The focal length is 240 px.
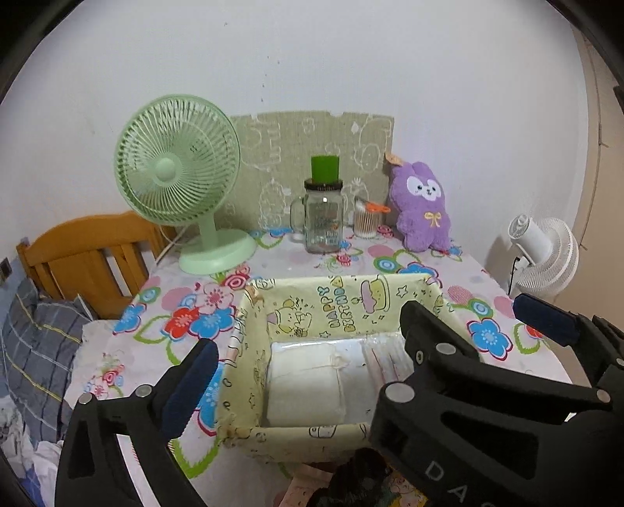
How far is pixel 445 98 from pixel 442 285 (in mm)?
484

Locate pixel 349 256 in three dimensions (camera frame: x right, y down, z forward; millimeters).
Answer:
(69, -33, 477)

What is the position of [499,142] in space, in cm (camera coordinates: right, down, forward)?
(56.1, -39.5, 48.8)

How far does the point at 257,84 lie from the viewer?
1.305 ft

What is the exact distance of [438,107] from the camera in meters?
0.444

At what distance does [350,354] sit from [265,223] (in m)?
0.423

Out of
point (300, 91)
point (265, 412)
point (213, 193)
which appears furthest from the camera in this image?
point (300, 91)

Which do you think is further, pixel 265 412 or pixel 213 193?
pixel 213 193

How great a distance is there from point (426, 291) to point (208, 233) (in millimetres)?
412

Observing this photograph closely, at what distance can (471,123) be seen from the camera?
1.520 ft

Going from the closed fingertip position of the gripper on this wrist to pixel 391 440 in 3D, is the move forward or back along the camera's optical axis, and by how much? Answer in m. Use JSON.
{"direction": "back", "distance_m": 0.078}

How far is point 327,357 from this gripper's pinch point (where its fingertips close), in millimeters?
116

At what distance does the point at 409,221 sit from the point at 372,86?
1.087 feet

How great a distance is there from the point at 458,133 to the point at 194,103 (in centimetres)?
62.1

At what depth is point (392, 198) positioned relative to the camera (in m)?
0.513

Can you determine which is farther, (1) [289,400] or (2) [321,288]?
(2) [321,288]

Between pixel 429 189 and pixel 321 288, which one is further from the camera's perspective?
pixel 429 189

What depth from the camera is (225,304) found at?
1.171 ft

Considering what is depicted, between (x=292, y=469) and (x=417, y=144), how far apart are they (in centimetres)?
66.8

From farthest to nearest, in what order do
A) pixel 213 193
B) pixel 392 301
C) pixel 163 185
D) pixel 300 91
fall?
1. pixel 300 91
2. pixel 213 193
3. pixel 163 185
4. pixel 392 301

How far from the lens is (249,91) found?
1.327 feet

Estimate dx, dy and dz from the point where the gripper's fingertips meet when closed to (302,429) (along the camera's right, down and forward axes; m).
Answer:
(-0.007, 0.055, -0.014)

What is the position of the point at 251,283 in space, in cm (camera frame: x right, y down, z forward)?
(-6.3, 1.1, 23.3)

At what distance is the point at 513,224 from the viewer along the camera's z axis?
548mm

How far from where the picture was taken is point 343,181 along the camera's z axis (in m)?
0.549

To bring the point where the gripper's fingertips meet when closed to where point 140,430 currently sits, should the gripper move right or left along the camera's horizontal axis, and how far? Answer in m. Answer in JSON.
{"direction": "left", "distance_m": 0.055}

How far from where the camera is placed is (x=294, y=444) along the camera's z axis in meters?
0.113
